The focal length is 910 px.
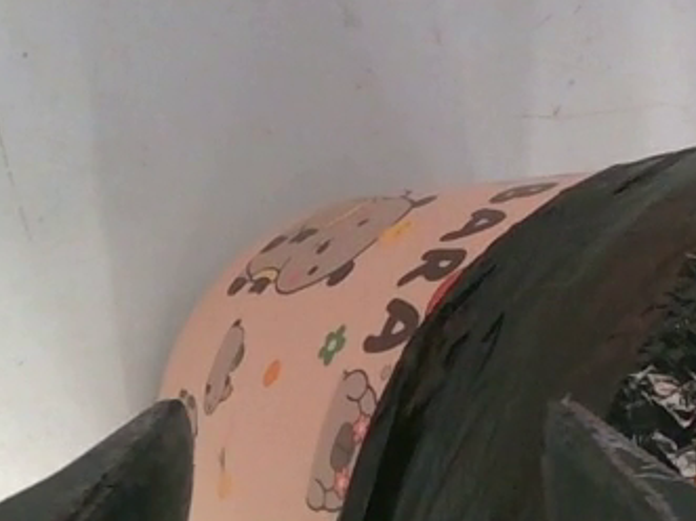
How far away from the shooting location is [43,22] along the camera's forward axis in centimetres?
35.1

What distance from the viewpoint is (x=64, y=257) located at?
358 millimetres

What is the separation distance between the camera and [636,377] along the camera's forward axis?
170 millimetres

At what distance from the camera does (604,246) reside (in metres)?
0.199

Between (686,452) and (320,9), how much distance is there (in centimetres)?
29.9

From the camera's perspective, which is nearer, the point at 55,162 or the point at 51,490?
the point at 51,490

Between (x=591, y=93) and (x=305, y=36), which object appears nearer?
(x=305, y=36)

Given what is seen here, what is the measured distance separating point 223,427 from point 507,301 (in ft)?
0.415

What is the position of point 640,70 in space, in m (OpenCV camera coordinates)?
(0.173, -0.112, 0.534)

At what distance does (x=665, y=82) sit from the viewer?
0.548 m

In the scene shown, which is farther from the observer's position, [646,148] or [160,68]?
[646,148]

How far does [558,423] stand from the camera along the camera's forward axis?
130mm

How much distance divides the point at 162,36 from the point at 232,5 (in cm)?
3.5

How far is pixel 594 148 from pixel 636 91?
0.161 ft

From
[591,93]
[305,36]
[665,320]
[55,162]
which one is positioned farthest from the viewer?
[591,93]

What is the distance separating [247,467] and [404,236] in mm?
86

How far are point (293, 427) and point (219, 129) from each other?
173 mm

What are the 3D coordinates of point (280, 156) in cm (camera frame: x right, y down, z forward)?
(-3.0, -4.6, 40.8)

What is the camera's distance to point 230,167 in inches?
15.57

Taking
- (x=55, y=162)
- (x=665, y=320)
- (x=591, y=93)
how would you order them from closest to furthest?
(x=665, y=320), (x=55, y=162), (x=591, y=93)

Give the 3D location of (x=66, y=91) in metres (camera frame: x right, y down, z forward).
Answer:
(-0.109, -0.065, 0.357)

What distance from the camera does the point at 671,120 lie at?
55.3cm

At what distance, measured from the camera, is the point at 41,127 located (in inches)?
13.87
